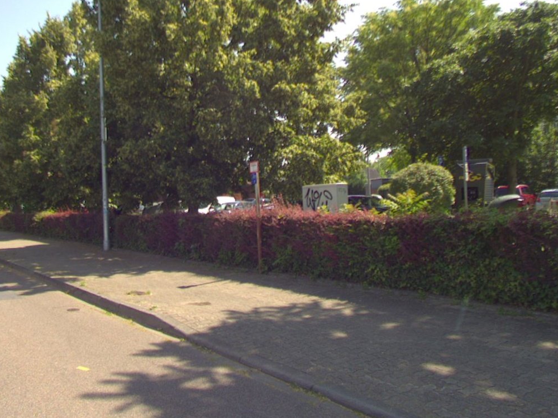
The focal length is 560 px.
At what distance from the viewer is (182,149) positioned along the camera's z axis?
13898 mm

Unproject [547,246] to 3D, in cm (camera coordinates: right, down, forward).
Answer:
(297, 41, 692)

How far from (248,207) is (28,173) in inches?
625

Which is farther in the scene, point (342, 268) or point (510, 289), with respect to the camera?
point (342, 268)

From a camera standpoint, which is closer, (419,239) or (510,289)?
(510,289)

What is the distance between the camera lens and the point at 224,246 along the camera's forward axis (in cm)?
1134

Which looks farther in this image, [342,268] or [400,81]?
[400,81]

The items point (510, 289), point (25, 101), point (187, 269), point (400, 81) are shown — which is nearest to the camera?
point (510, 289)

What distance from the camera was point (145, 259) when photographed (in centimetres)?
1357

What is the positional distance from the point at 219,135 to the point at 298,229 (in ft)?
14.0

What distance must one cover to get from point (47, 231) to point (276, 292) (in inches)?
612

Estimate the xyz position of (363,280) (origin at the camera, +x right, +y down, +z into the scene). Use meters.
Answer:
(1.23, 1.06, 8.77)

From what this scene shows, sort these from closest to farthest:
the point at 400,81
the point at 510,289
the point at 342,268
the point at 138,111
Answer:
the point at 510,289
the point at 342,268
the point at 138,111
the point at 400,81

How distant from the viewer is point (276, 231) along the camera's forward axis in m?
10.1

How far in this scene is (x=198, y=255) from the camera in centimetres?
1222

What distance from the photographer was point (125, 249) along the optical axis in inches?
597

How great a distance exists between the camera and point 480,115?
23.8 meters

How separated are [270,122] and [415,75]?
1456cm

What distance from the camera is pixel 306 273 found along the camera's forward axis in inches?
379

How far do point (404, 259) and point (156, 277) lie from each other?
477 cm

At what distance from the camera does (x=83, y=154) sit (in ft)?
53.8

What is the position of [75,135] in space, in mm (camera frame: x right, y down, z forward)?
(-6596, -2313, 17232)

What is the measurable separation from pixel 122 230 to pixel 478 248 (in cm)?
1036
